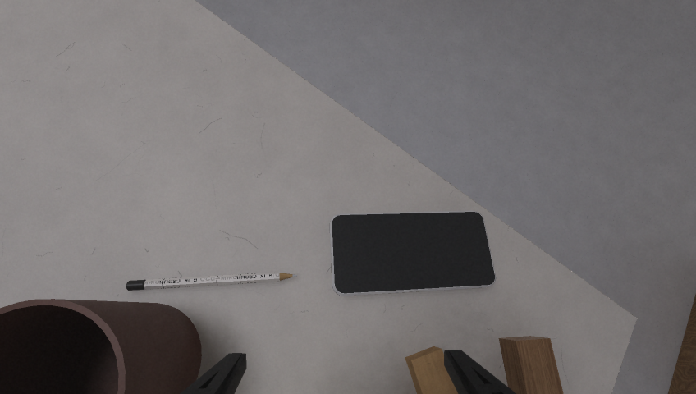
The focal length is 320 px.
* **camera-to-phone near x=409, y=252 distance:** 0.30 metres
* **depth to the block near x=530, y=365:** 0.26 metres
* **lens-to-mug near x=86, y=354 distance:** 0.24 metres
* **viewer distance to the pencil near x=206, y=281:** 0.27 metres
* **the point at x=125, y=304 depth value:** 0.20 metres
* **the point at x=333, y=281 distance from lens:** 0.28 metres
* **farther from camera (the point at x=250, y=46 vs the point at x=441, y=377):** The point at x=250, y=46
